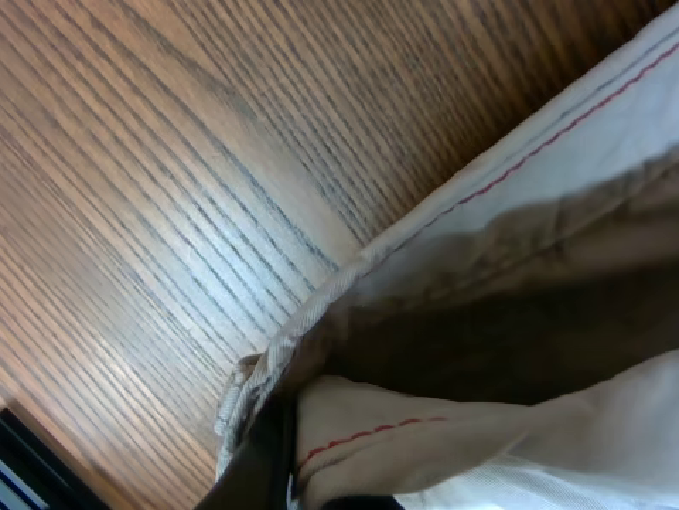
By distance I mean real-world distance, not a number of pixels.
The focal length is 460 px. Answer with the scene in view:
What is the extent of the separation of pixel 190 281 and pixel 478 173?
11.1 cm

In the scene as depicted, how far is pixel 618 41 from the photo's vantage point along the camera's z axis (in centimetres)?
12.5

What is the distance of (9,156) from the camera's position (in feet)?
0.552

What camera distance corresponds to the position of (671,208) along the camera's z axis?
13.6 cm

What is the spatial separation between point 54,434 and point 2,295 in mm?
80

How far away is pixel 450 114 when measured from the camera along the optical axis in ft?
0.453

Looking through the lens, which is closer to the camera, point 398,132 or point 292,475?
point 292,475

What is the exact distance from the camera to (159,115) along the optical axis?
0.153m

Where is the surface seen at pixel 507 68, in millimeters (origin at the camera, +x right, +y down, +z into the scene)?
(46, -52, 131)

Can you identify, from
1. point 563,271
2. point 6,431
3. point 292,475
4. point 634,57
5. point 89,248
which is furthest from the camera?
point 6,431

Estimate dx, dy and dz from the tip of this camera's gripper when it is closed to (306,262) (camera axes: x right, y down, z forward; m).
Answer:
(-0.004, -0.031, 0.069)

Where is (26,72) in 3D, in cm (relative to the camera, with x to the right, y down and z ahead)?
(-11.2, -6.5, 15.5)

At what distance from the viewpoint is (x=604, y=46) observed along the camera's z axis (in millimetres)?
126

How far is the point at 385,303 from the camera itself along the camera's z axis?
0.153 meters

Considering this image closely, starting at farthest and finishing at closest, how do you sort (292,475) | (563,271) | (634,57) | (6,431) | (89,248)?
(6,431)
(89,248)
(563,271)
(634,57)
(292,475)

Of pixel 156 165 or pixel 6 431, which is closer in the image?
pixel 156 165

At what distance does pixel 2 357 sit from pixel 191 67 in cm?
17.4

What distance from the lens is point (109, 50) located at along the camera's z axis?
147mm

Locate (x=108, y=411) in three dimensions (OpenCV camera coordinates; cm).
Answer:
(-11.1, 7.5, 21.1)

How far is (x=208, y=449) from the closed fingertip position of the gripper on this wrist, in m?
0.137

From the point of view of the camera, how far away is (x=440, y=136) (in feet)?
0.462

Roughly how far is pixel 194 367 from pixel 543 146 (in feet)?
0.504

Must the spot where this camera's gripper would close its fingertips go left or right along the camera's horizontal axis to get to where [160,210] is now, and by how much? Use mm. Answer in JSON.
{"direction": "left", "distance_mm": 58}

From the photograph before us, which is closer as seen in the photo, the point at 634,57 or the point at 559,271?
the point at 634,57

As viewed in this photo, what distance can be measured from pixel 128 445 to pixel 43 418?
4.8 cm

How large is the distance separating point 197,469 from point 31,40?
19.2cm

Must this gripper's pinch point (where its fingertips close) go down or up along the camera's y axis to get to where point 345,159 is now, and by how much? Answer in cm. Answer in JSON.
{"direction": "up", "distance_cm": 6.5}
